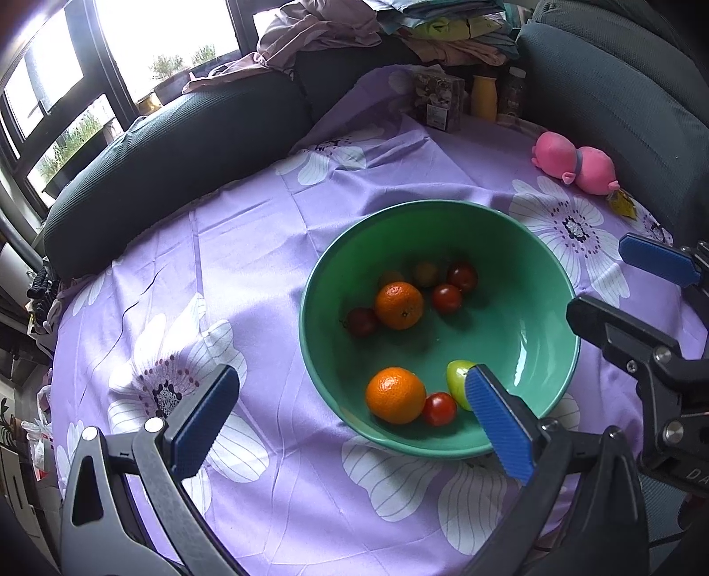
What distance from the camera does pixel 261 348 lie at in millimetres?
230

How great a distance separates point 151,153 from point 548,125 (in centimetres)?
86.4

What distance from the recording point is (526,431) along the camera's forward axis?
0.060 meters

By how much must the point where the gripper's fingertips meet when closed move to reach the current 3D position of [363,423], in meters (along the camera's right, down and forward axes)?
(0.005, 0.044, 0.015)

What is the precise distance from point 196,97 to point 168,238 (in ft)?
1.010

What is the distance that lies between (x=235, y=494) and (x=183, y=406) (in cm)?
18.5

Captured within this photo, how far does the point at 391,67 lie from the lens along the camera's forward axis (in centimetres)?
40.2

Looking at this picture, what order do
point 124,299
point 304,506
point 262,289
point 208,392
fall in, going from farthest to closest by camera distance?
point 124,299 > point 262,289 > point 304,506 > point 208,392

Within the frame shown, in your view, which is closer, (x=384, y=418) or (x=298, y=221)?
(x=384, y=418)

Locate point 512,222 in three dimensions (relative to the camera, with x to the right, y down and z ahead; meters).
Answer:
(0.132, -0.057, 0.197)

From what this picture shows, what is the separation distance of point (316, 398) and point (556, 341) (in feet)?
0.610

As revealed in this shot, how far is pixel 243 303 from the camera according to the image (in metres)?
0.256

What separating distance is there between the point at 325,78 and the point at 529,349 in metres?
0.571

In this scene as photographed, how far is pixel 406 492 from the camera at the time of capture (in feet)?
0.469

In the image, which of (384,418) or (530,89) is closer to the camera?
(384,418)

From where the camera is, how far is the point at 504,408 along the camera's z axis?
0.074 metres

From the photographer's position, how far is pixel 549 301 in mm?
178

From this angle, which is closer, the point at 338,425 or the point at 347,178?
the point at 338,425

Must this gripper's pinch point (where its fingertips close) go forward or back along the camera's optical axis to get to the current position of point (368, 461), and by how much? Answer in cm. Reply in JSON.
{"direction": "forward", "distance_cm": 3.0}

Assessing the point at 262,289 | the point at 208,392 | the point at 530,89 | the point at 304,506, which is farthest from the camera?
the point at 530,89

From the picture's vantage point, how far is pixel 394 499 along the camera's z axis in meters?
0.141

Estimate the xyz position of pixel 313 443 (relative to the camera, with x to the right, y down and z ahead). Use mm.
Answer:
(-32, 117, 182)

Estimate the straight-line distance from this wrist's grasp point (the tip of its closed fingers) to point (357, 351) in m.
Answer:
0.107

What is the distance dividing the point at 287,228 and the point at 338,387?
0.230 meters

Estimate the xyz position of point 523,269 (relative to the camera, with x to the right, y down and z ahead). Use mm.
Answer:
(146, -18, 204)

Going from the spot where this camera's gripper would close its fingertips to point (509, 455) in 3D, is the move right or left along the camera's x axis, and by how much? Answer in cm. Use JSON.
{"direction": "right", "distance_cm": 5.0}

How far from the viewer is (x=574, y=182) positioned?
35.2cm
